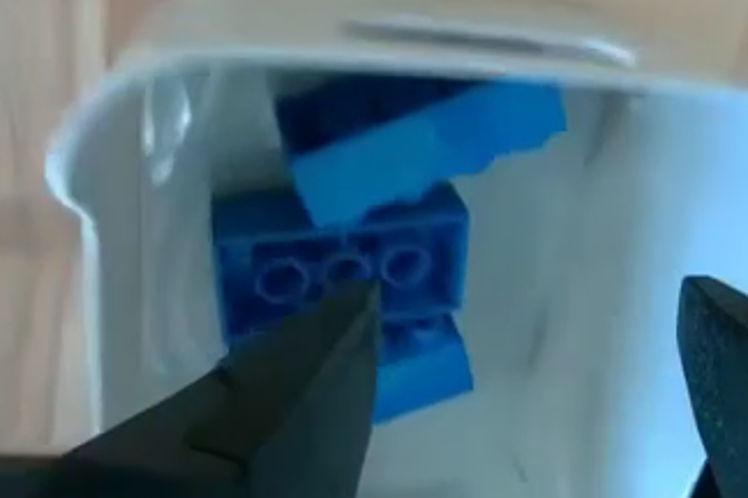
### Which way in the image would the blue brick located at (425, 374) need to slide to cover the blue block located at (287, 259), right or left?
left

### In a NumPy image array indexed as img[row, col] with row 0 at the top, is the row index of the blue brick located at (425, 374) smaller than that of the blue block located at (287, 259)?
no

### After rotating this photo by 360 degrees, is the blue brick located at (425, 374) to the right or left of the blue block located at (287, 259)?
right

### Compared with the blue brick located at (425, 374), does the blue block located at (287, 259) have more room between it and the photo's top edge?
no

